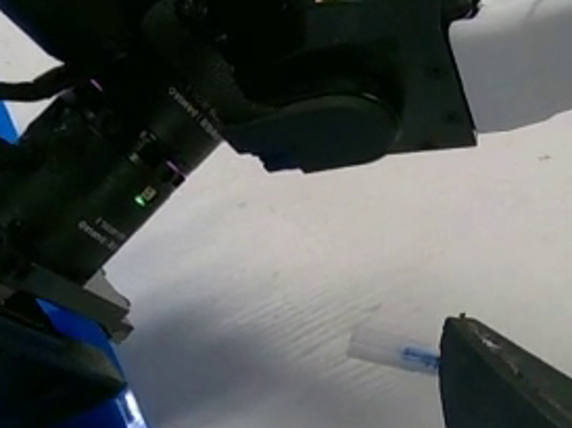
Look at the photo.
Prompt: Check which of the surface at [437, 65] and the surface at [395, 224] is farther from the camera.
A) the surface at [395, 224]
B) the surface at [437, 65]
Response: A

Prompt: Roughly how much farther back than the surface at [90, 207] is the surface at [124, 406]?
A) 13.7 centimetres
B) 27.8 centimetres
C) 3.3 centimetres
D) 6.7 centimetres
Response: D

Prompt: From this vantage point, how far off is the surface at [241, 420]?
A) 29.3 centimetres
B) 43.8 centimetres
C) 19.6 centimetres
Response: B

Prompt: camera to the surface at [117, 410] distance pls
A) 19.6 centimetres
B) 35.3 centimetres
Response: B

Prompt: Camera distance of the surface at [224, 120]?
A) 18.0 centimetres
B) 26.6 centimetres
Response: B

